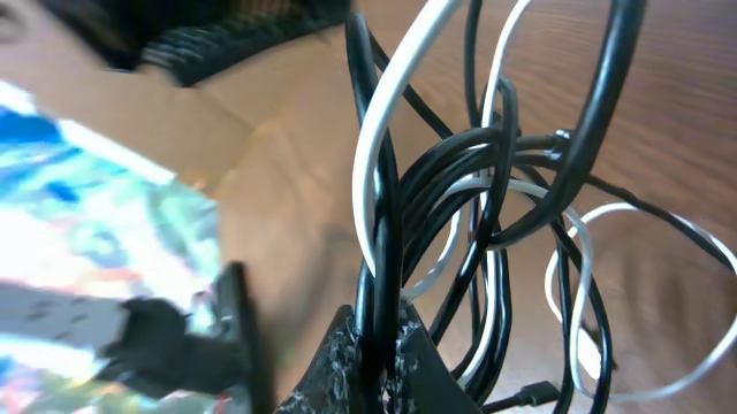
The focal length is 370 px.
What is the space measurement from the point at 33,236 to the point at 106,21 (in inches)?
39.16

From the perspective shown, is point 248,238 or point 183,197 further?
point 183,197

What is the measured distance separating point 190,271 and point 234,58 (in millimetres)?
1034

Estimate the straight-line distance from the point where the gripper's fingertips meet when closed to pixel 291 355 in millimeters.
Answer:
375

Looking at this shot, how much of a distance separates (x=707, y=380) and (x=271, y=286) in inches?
18.42

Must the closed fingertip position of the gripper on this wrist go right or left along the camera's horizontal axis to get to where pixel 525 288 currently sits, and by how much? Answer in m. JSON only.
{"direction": "right", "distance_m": 0.119}

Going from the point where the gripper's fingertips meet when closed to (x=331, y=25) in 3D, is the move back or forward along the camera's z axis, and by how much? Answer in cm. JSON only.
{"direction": "forward", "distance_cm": 4.9}

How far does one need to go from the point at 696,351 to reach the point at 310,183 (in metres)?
0.495

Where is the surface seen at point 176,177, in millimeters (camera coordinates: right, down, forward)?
(-455, -67, 899)

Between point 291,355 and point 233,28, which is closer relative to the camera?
point 233,28

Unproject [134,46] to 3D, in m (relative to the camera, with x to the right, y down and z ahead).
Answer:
(-0.089, -0.061, 0.142)

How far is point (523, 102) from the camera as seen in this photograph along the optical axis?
36.3 centimetres

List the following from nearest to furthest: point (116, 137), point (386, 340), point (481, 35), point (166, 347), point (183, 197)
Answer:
1. point (386, 340)
2. point (166, 347)
3. point (481, 35)
4. point (116, 137)
5. point (183, 197)

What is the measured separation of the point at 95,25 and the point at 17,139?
34.71 inches

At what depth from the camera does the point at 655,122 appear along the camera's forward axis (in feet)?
0.872

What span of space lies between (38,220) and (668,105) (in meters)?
1.122

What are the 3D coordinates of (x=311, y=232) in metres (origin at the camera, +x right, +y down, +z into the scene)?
(-0.076, 0.039, 0.530)

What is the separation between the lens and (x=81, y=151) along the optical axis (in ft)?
2.640

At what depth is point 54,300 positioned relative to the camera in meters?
0.350

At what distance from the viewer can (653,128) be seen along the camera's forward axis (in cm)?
26.5

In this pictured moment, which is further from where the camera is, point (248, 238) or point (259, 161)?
point (259, 161)

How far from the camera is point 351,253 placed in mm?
441

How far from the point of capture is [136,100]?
78.3 centimetres

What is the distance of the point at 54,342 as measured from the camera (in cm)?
32.8

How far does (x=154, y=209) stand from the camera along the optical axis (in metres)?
0.924

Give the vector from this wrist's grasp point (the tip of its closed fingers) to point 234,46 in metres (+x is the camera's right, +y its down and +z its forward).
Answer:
(-0.049, -0.095, 0.046)

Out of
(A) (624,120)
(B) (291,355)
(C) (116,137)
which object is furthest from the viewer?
(C) (116,137)
